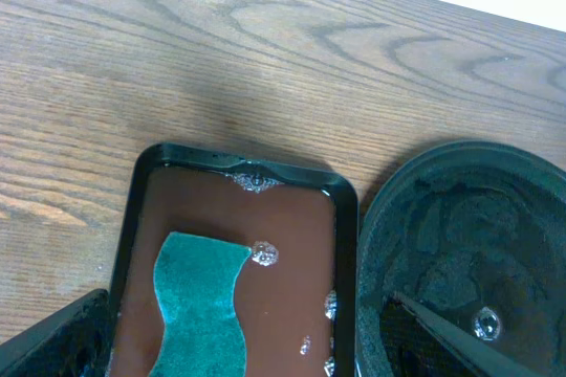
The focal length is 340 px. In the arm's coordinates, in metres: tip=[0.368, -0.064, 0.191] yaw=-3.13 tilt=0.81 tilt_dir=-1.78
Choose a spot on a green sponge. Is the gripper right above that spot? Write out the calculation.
Green sponge: at (199, 261)
Going straight down, the gripper lands at: (195, 305)
Gap right in the image ≈ 0.001 m
Gap up in the image ≈ 0.032 m
Image right, in the arm's axes = (cos(yaw), sin(yaw)) = (cos(-3.13), sin(-3.13)) = (-1.000, -0.012)
Image up, in the arm's axes = (-sin(yaw), cos(yaw)) = (0.012, -1.000)
Move = gap right · image right + gap up · image up = 0.001 · (-1.000, -0.012) + 0.032 · (0.012, -1.000) = (-0.001, -0.032) m
Goal = tip + move = (0.368, -0.064) + (-0.001, -0.032) = (0.367, -0.096) m
Length of the move = √((-0.001)² + (-0.032)²) = 0.032 m
Lined up (within 0.02 m)? 0.032 ≥ 0.02, so no
